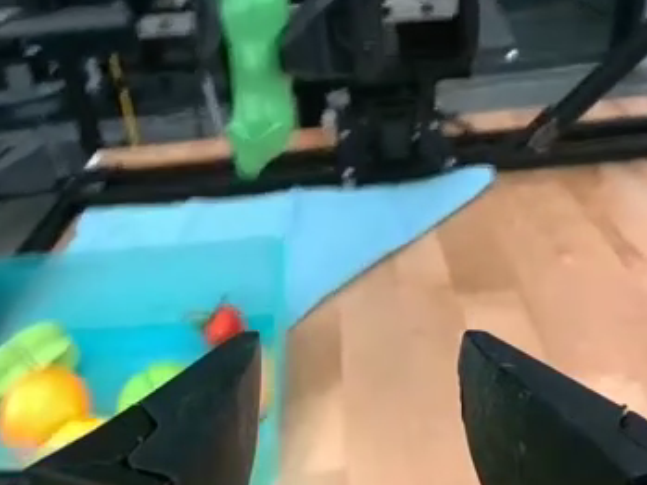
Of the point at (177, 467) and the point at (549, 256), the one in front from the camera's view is the point at (177, 467).
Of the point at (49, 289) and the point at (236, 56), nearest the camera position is the point at (236, 56).
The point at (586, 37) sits 3380 millimeters from the camera.
